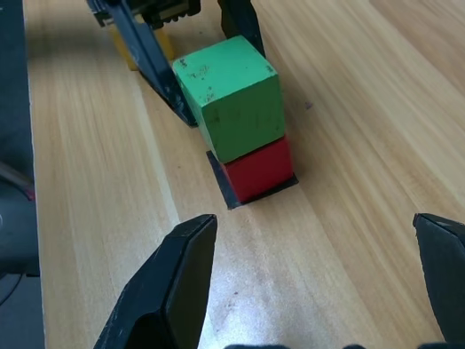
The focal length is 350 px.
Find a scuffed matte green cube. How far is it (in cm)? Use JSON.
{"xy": [229, 83], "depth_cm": 15.7}
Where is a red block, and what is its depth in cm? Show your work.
Location: (263, 169)
Edge pixels: (230, 184), (290, 157)
Size in the image = sqrt((290 - 230)^2 + (184 - 157)^2) = 66 px
Physical size: about 3.9 cm
Depth = focal length * physical size / size in the image = 350 * 3.9 / 66 = 20.7 cm
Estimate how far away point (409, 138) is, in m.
0.235
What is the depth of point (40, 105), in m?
0.289
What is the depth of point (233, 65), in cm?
16.4
